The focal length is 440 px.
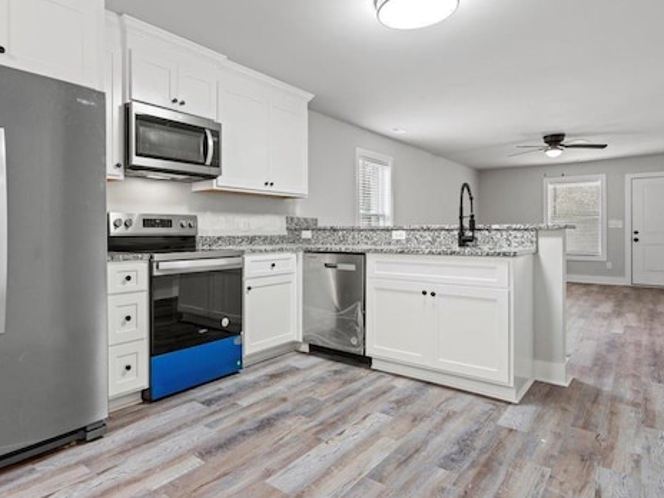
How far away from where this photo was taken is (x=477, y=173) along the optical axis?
32.7ft

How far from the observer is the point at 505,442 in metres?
2.28

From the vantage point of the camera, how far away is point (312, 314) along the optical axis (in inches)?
143

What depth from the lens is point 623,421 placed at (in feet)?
8.46

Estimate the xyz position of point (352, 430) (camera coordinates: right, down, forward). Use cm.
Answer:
(10, 94, 233)

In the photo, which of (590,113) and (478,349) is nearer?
(478,349)

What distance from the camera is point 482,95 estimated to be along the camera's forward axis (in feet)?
14.7

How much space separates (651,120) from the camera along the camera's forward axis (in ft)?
18.8

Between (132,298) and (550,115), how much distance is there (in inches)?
198

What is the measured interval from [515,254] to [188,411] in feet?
7.02

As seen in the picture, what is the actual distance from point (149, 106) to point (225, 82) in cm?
84

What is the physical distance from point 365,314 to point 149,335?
1572mm

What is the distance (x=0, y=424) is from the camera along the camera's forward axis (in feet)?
5.61

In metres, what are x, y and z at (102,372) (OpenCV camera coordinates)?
(-1.14, 0.61, 2.07)

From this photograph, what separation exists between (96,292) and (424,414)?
1886 mm

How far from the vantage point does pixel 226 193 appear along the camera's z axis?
3.68 metres

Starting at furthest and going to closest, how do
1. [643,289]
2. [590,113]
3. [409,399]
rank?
1. [643,289]
2. [590,113]
3. [409,399]

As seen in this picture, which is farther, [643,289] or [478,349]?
[643,289]

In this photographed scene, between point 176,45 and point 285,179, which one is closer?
point 176,45

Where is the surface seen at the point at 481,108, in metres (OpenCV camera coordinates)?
(1.61, -1.55, 4.96)

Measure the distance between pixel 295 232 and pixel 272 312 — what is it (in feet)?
4.11

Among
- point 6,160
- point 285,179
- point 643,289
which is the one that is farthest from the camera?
point 643,289

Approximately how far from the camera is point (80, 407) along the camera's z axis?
1.99 m
